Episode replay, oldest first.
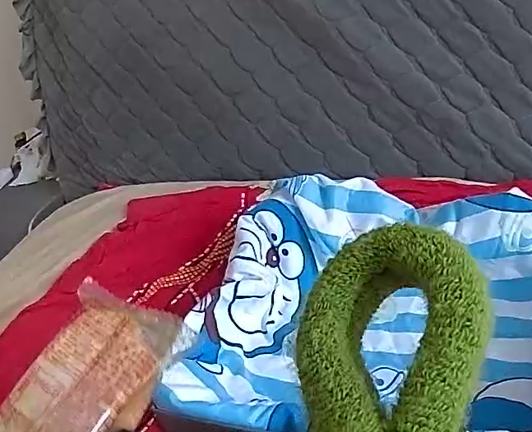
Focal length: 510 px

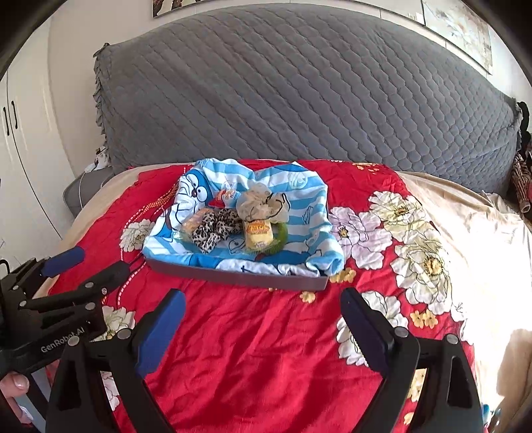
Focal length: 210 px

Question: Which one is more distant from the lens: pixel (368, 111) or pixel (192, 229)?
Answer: pixel (368, 111)

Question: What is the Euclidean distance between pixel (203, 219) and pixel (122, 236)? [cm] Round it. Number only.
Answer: 21

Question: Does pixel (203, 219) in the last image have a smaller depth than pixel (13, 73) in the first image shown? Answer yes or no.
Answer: yes

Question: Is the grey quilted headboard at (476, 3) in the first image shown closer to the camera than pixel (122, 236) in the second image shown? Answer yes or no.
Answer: no

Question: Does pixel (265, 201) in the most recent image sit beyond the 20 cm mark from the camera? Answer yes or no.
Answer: yes

